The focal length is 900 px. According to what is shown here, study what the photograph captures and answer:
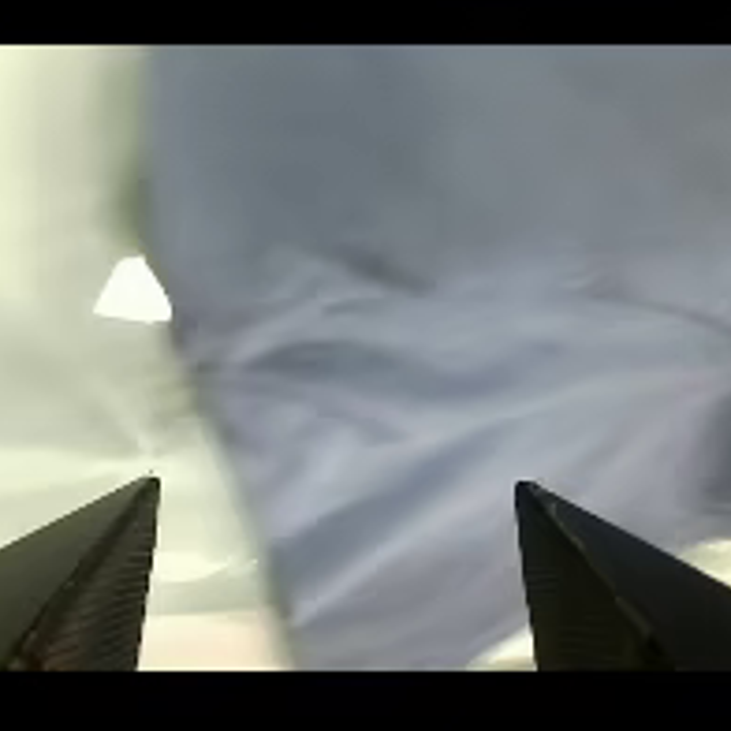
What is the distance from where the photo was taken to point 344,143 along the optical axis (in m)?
0.152

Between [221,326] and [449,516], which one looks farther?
[449,516]

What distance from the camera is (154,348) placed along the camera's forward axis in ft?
0.540

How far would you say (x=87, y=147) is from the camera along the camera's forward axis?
13.2 centimetres

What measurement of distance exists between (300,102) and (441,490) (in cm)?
13.1

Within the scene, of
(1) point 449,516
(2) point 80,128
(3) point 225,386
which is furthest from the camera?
(1) point 449,516

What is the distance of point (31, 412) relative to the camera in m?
0.162

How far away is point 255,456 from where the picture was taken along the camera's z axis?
0.199 m

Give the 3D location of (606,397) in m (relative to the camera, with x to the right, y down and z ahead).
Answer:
(0.067, 0.009, 0.250)

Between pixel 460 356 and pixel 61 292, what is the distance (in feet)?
0.309

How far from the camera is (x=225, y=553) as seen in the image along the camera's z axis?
8.64 inches

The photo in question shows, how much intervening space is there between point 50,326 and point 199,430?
44mm

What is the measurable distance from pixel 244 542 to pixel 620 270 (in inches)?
4.40

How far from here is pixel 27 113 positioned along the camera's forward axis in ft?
0.412

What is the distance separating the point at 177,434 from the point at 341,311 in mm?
42

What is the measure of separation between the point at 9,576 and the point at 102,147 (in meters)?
0.073

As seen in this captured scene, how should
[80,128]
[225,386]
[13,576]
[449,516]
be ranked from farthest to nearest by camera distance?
[449,516] → [225,386] → [80,128] → [13,576]

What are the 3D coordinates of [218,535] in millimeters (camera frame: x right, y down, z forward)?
(-35, 40, 213)

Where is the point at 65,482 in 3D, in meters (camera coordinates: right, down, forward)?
(-0.060, 0.024, 0.178)

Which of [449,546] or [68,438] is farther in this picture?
[449,546]

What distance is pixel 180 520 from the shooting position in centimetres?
20.3

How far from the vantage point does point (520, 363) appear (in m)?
0.218

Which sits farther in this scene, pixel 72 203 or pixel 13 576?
pixel 72 203
